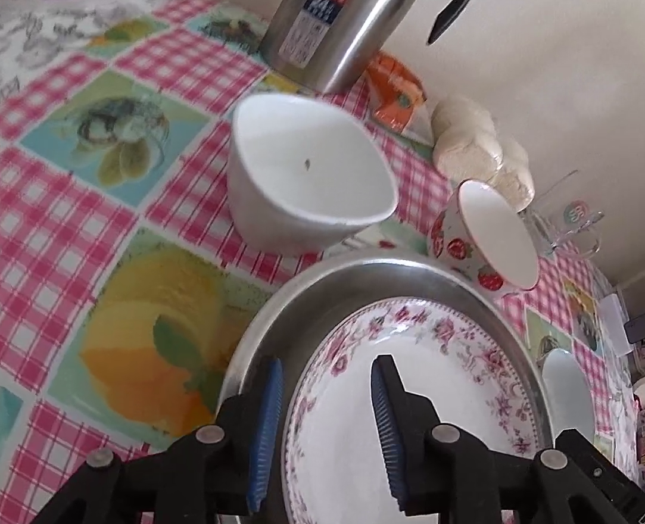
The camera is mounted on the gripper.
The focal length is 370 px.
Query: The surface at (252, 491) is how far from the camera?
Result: 6.5 cm
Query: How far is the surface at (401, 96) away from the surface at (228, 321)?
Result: 32.0 cm
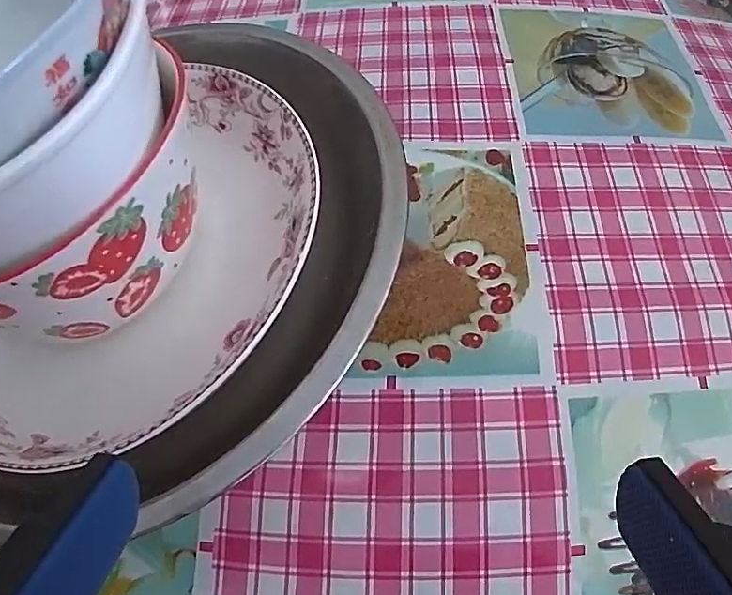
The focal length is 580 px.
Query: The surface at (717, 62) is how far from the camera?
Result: 29.1 cm
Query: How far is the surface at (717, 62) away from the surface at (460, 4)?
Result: 17.0 cm
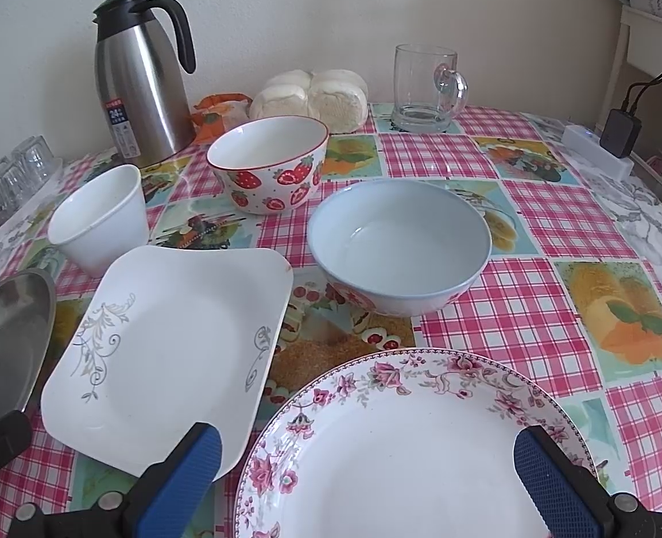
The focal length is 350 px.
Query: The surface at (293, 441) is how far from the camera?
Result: 16.3 cm
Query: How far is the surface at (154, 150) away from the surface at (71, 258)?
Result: 24.4 cm
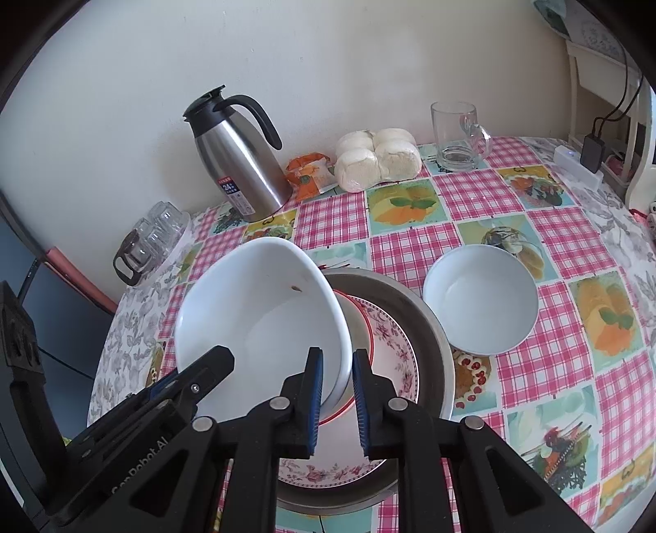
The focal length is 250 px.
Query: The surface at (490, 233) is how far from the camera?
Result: 28.6 cm
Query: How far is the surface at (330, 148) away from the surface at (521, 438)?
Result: 61.5 cm
